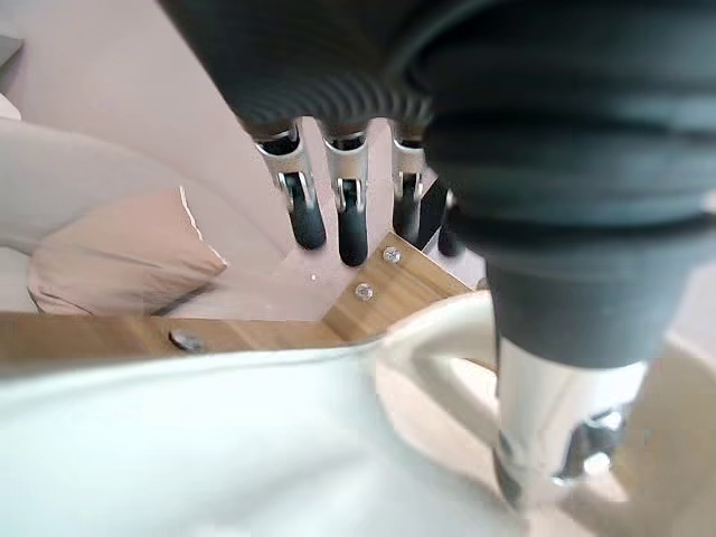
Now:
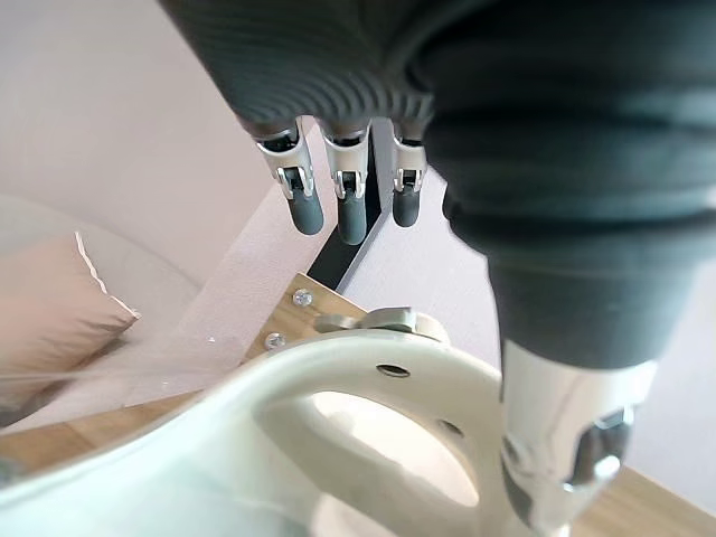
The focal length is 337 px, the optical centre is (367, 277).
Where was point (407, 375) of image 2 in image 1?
hidden
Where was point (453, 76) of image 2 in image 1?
on the gripper
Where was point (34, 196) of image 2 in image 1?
[146, 150]
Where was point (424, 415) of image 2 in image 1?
hidden
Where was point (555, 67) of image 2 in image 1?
on the gripper
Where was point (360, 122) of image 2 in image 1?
on the gripper
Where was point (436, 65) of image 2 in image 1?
on the gripper
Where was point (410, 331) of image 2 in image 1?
hidden
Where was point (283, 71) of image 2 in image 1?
on the gripper
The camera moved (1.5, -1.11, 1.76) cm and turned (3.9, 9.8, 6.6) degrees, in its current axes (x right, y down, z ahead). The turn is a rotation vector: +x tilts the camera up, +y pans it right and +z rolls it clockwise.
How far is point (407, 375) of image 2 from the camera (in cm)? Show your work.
Match in image 1: hidden, so can't triangulate
Depth by eye ≈ 11.0 cm
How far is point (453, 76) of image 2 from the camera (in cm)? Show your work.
Match in image 1: it moves with the camera, so can't triangulate
Depth by eye ≈ 5.0 cm
